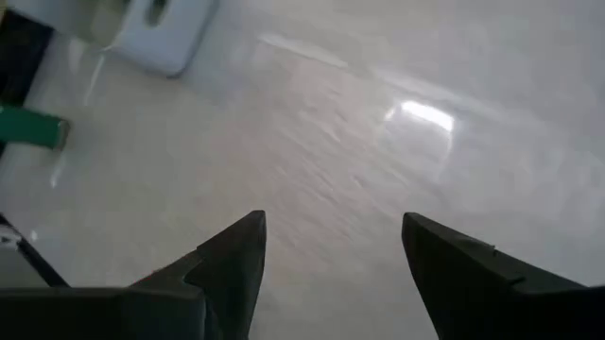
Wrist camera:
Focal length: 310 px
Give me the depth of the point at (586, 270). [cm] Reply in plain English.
Maybe 19.9 centimetres.

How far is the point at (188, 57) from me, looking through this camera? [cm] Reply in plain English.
It's about 33.5 centimetres away.

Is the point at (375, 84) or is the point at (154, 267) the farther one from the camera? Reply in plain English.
the point at (154, 267)

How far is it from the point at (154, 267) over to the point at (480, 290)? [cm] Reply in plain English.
Approximately 34.8 centimetres.

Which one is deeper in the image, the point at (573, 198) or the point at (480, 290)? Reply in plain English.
The point at (573, 198) is deeper.

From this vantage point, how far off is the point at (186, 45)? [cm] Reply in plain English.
About 32.5 centimetres from the camera.

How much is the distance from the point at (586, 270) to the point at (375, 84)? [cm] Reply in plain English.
approx 19.8 centimetres

